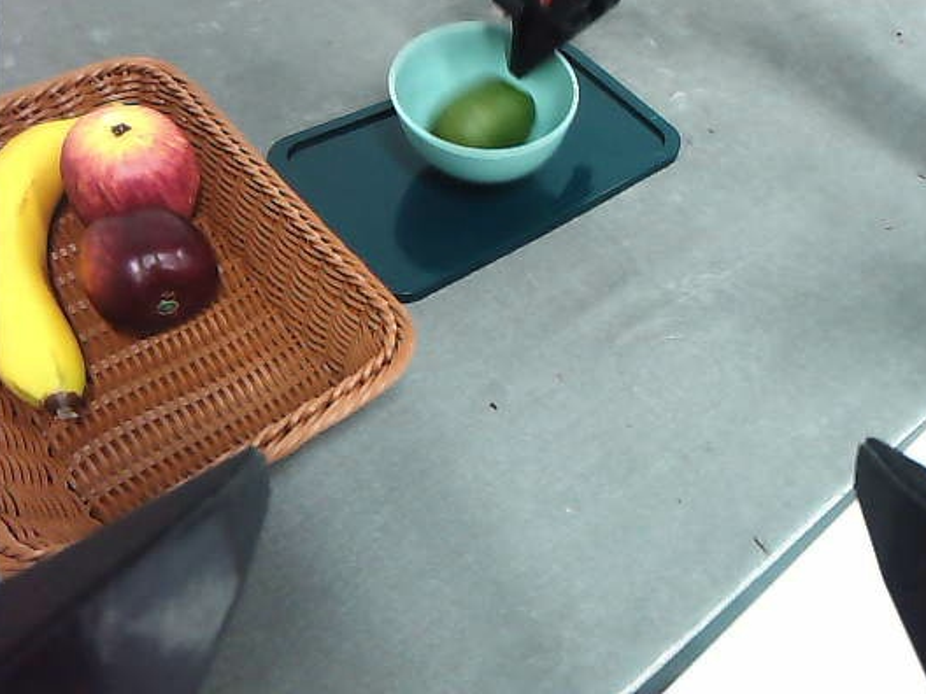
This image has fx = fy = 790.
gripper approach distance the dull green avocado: 42.5 centimetres
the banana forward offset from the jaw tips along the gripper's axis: 26.3 centimetres
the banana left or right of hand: left
